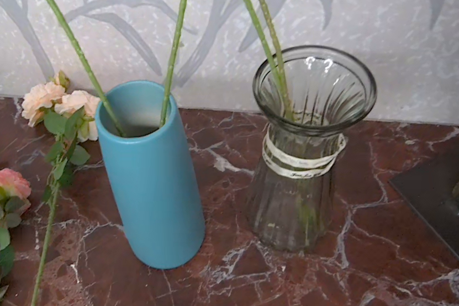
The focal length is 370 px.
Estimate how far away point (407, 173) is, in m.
0.502
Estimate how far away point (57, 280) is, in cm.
47.8
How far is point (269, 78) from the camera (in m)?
0.335
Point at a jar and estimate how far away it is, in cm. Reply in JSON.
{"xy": [329, 103], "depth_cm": 34.7}
